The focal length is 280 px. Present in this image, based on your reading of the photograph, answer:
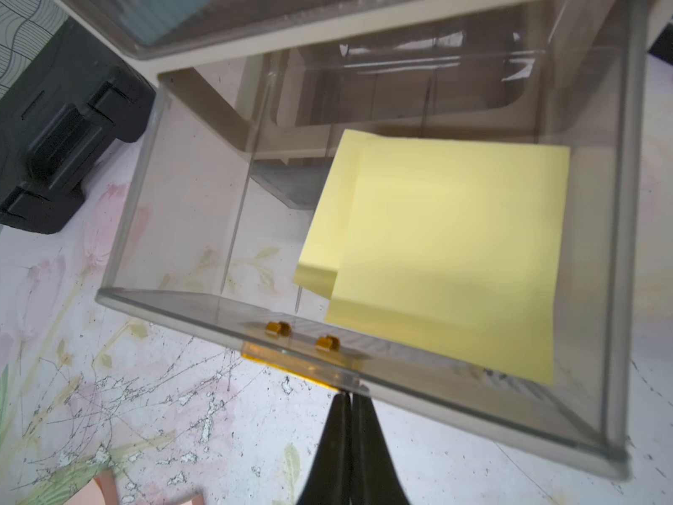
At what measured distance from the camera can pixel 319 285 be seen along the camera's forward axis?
0.442 feet

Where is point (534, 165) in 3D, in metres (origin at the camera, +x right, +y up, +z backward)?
(0.075, 0.031, -0.104)

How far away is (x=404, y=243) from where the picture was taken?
11.3 centimetres

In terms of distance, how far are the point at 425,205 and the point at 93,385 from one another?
387mm

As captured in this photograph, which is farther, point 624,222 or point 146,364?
point 146,364

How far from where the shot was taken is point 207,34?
0.111 m

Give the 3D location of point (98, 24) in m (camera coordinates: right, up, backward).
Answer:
(-0.091, 0.081, -0.110)

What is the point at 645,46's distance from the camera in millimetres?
72

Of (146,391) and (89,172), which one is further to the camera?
(89,172)

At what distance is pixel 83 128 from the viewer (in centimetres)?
37.1

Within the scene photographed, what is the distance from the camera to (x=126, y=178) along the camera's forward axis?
0.377 m

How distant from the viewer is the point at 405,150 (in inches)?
4.82

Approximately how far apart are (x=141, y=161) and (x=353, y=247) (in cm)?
10.4

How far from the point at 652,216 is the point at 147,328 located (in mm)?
439

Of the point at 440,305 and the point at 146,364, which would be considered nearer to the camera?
the point at 440,305

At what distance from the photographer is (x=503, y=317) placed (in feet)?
0.318

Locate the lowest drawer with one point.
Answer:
(191, 308)

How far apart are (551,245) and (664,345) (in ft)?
0.498
